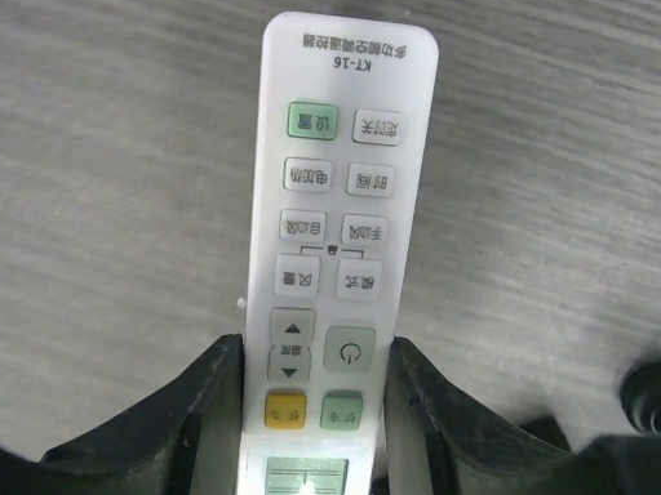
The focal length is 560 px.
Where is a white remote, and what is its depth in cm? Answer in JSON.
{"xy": [349, 68], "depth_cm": 10.9}
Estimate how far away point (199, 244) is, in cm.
17.4
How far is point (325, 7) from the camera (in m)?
0.145
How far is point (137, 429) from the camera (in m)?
0.085
